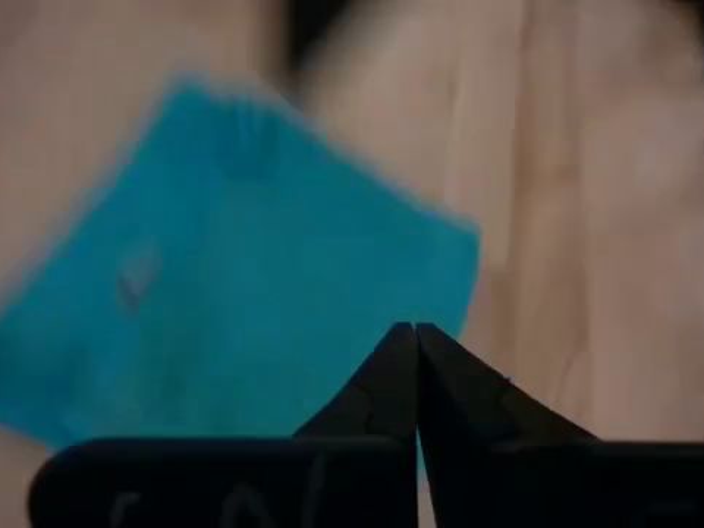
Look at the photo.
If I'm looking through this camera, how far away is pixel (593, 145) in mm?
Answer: 308 mm
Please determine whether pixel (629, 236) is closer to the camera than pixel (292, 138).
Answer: no
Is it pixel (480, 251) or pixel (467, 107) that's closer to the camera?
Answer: pixel (480, 251)
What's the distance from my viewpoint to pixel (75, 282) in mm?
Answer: 165 mm
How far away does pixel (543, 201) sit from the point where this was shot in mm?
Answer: 264 mm
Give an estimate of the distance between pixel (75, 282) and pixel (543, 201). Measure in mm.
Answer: 229 mm
